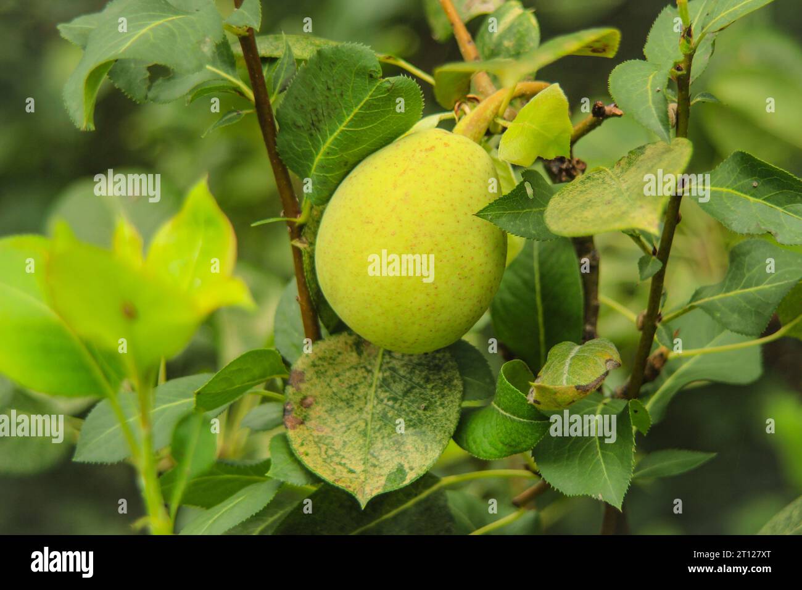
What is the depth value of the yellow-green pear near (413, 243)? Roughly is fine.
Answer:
Roughly 39 cm.
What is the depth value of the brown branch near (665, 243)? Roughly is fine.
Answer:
Roughly 40 cm.
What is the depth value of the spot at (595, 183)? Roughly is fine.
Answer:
Roughly 38 cm.
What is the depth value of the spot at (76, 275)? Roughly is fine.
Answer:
Roughly 30 cm.
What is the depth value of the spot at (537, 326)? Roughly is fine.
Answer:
Roughly 47 cm.
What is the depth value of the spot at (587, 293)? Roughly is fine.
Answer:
Roughly 47 cm.
